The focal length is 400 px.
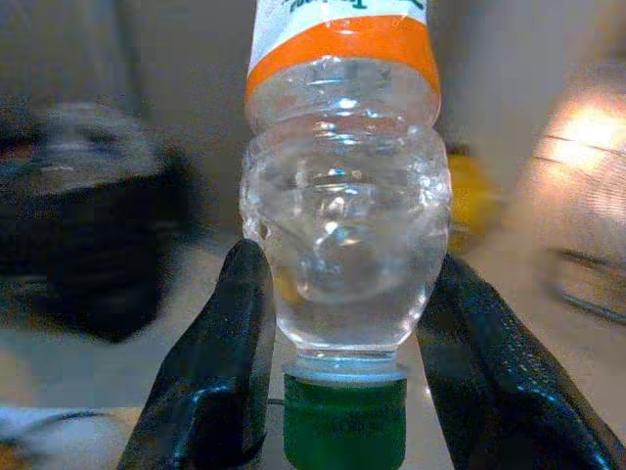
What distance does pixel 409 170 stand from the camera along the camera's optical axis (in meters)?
0.089

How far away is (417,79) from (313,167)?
0.102 ft

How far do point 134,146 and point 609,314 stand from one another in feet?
3.890

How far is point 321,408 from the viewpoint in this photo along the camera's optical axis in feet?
0.270

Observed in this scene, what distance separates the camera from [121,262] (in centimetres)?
90.3

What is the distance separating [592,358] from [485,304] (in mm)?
988

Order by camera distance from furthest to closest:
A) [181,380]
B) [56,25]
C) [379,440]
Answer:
[56,25] > [379,440] > [181,380]

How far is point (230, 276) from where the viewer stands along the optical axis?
0.084 m

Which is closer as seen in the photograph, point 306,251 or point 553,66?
point 306,251

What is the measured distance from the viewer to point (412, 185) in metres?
0.088

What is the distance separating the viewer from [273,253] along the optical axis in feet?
0.309

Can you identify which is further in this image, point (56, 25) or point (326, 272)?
point (56, 25)

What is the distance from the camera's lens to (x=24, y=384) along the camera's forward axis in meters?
0.814

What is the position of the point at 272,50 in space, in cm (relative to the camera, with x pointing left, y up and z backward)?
(1.0, 4.3, -9.1)

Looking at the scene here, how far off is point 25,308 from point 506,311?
1.132m

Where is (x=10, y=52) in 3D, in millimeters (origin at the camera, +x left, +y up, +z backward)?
(692, 418, -900)

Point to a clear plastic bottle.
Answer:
(342, 195)

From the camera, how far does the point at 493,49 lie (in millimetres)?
869
